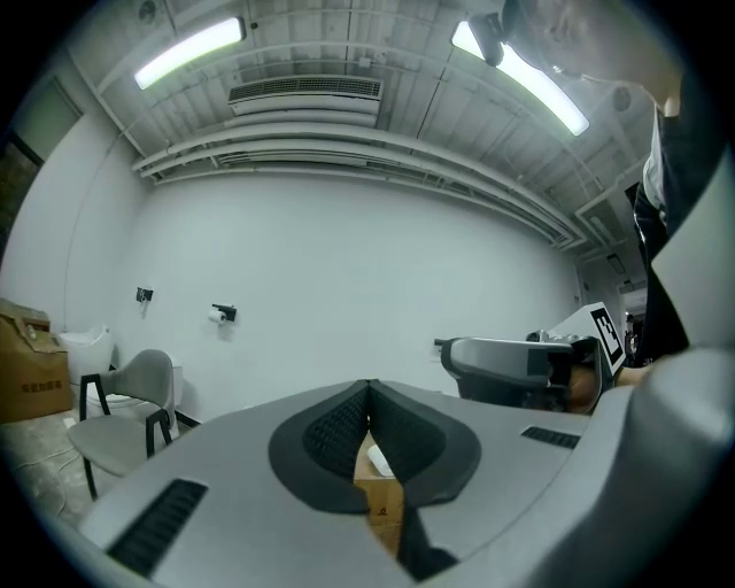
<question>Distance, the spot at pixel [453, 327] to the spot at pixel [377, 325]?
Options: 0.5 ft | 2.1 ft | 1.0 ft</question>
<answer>2.1 ft</answer>
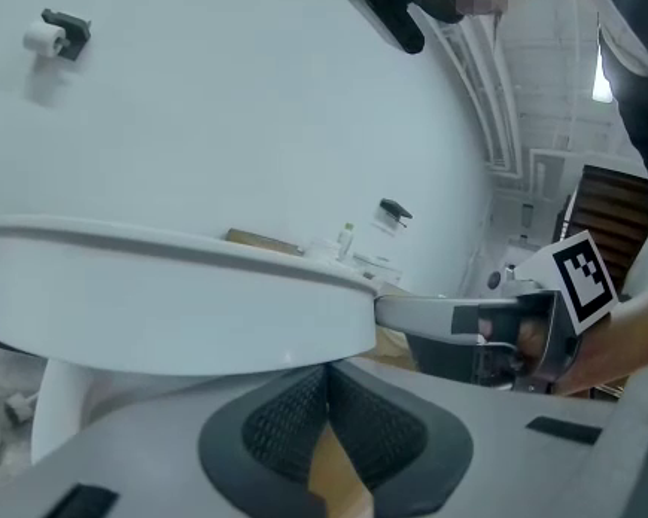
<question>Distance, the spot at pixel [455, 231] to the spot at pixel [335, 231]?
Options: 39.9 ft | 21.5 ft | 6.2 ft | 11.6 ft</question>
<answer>6.2 ft</answer>
